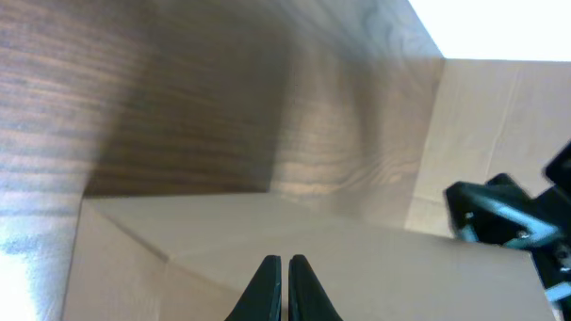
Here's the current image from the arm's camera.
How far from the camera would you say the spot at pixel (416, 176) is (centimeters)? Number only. 90.6
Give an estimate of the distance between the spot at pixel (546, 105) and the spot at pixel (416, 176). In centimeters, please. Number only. 34.8
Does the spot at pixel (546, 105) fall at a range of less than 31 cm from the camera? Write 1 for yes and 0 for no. 0
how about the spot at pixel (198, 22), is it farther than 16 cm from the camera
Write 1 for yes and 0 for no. 1
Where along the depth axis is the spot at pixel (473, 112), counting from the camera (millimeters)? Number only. 830
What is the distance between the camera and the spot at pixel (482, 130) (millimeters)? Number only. 819
